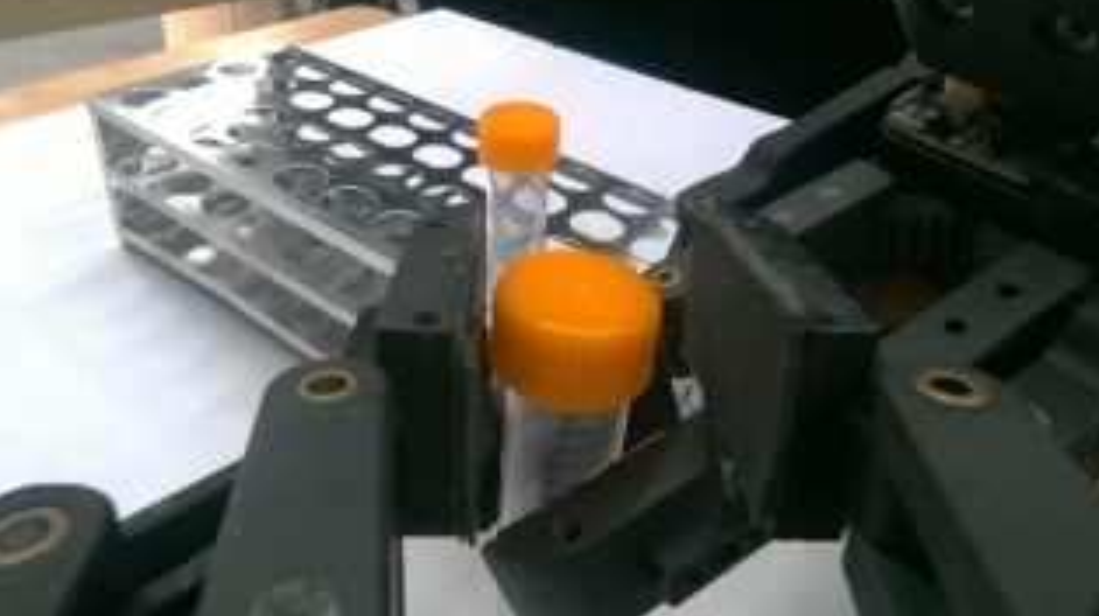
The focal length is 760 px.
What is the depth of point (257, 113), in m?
0.305
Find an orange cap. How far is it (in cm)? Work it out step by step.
Location: (575, 330)
Opposite edges: (491, 332), (656, 332)
Apparent size = 656 − 491 = 165 px
Real size ≈ 2.0 cm
Depth = focal length × real size ÷ apparent size = 760 × 2.0 ÷ 165 = 9.2 cm
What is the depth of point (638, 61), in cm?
126.4
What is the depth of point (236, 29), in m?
1.753
